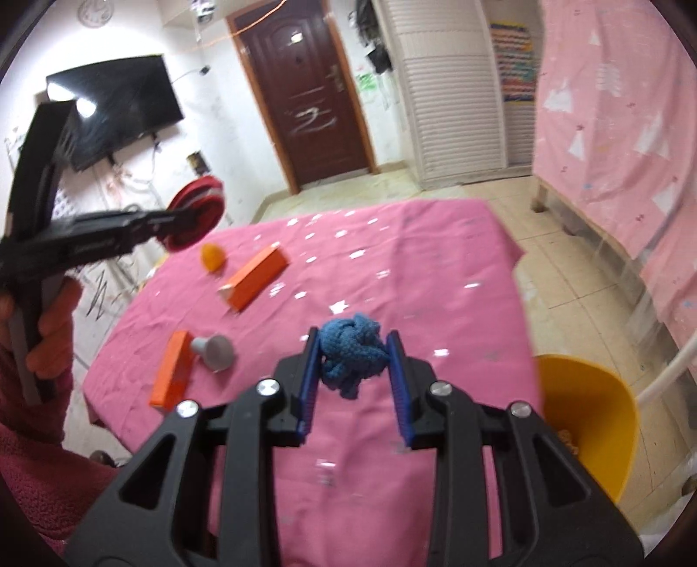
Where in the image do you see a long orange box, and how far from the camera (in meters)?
[257,281], 0.294 meters

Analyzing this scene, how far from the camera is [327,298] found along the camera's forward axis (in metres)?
0.259

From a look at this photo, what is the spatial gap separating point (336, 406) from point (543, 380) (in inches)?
10.93

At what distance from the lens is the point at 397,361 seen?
0.096 metres

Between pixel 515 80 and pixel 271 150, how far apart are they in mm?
2259

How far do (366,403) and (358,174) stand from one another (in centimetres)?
259.8

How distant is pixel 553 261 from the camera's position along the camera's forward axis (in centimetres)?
111.5

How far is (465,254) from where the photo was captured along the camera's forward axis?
0.252 meters

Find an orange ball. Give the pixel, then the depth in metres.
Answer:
(212, 257), 0.349 metres

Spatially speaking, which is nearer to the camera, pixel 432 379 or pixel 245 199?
pixel 432 379

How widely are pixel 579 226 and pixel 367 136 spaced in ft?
6.239

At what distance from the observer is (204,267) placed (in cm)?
35.7

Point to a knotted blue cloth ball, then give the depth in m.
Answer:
(354,353), 0.102 m

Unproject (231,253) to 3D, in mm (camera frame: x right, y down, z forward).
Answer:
(-188, -34, 384)

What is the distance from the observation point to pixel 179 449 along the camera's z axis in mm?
49

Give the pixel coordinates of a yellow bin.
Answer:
(584, 415)

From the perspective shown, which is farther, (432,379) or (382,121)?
(382,121)

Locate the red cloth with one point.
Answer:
[198,214]

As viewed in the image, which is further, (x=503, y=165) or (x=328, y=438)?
(x=503, y=165)

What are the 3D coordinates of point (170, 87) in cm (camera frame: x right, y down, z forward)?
(-116.5, -118.9, 108.4)

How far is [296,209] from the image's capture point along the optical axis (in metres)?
2.315

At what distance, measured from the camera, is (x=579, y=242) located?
113.7 centimetres
